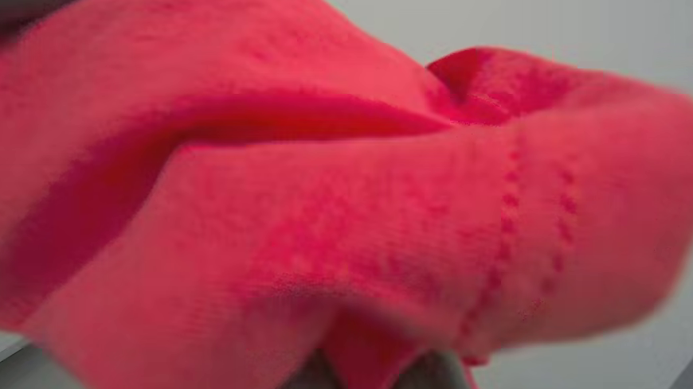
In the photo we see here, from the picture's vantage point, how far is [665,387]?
0.55 metres

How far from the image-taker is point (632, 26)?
422mm

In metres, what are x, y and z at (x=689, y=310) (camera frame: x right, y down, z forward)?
(0.455, 0.155, 0.509)

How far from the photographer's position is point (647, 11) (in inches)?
16.19

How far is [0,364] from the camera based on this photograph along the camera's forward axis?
0.64 m

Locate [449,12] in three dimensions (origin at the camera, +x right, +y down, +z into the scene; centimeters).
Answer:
(13.1, -23.2, 48.2)

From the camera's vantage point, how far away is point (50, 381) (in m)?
0.63

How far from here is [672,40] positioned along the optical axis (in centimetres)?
41.4

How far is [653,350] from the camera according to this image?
1.781 ft

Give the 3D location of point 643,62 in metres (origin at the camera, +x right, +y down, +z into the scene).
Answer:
(0.341, -0.152, 0.432)

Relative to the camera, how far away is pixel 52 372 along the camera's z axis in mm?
645

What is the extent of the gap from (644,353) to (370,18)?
60.8cm

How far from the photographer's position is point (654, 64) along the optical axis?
42.8 centimetres
